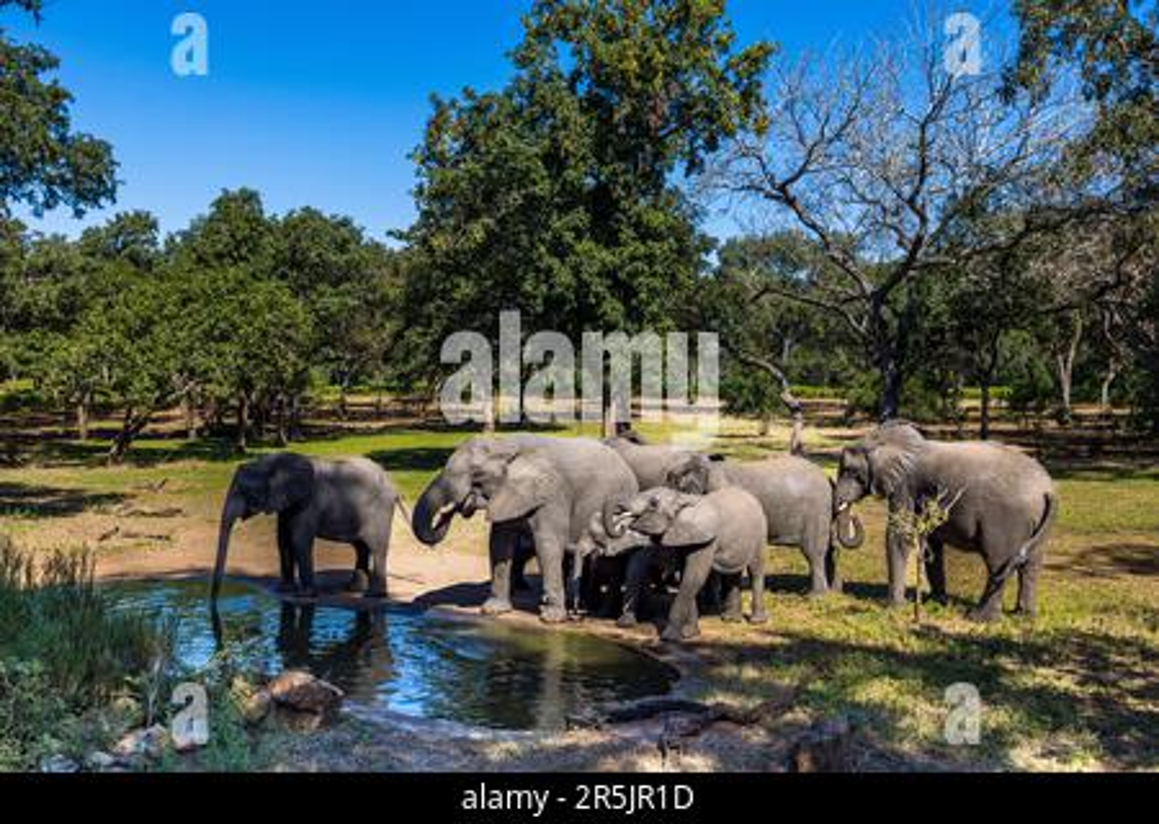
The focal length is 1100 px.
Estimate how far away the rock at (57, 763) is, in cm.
832.8
